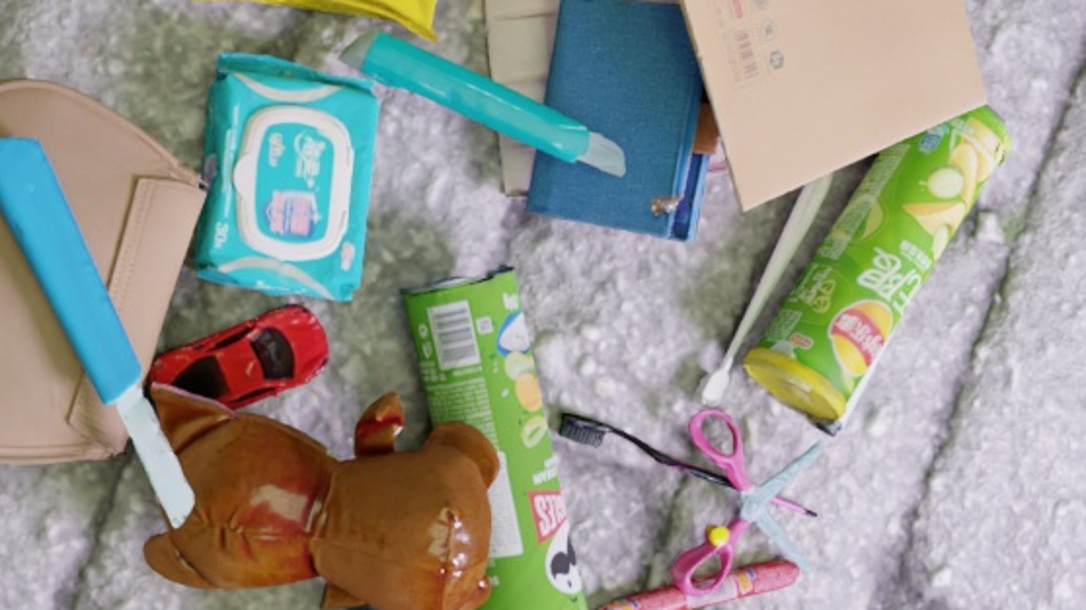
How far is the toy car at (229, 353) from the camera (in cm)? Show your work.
Edge pixels: (151, 382), (317, 319)
True size: about 10.2 cm
Size in the image = sqrt((317 - 151)^2 + (382 - 319)^2) = 178 px
Focal length: about 1790 px
Distance from the camera = focal length * true size / size in the image = 1790 * 10.2 / 178 = 102.6 cm
